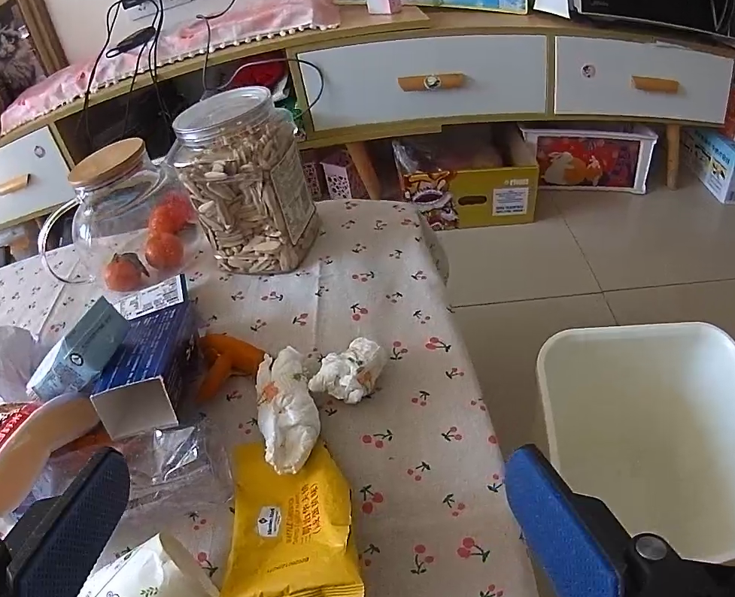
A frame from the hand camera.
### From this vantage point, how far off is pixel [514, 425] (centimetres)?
62.1 cm

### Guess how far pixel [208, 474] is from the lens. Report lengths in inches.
9.4 in

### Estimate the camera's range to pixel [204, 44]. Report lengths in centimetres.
75.7 cm

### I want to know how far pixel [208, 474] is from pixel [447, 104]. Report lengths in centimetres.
80.6 cm

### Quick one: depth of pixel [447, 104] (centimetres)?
83.8 cm

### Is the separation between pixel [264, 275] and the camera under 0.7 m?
Yes

